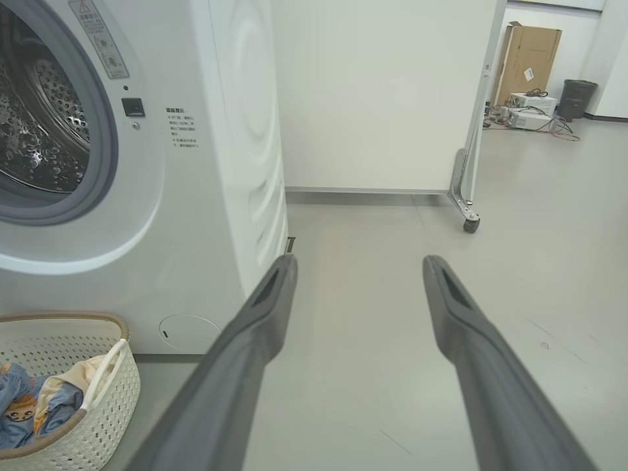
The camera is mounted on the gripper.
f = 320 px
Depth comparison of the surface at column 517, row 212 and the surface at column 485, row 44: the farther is the surface at column 517, row 212.
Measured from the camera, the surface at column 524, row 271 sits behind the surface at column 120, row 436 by 332 mm.
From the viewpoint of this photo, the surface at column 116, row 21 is 345 mm away.
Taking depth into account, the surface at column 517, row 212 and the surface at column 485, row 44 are 571 mm apart.
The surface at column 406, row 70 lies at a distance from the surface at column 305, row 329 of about 764 mm.
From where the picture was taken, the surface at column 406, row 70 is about 914 mm away.
